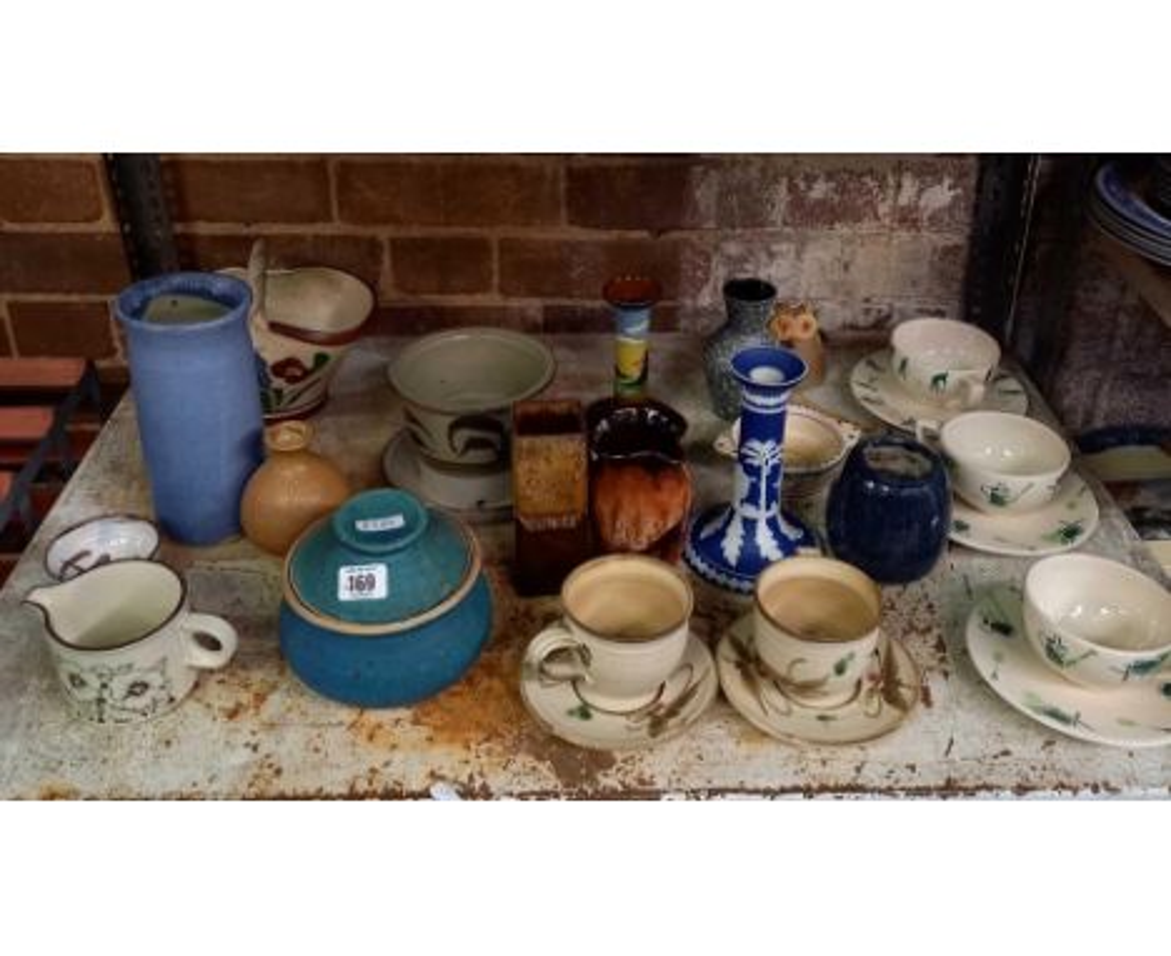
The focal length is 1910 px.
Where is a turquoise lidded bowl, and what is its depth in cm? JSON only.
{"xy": [384, 601], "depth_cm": 133.7}
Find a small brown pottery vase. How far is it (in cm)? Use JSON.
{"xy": [549, 494], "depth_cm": 141.5}
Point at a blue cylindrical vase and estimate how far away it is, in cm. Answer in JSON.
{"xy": [193, 399], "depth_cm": 144.4}
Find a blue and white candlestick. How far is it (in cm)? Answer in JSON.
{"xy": [756, 481], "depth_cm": 146.2}
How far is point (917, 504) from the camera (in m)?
1.428
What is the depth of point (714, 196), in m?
1.745
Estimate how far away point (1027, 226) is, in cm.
175.6
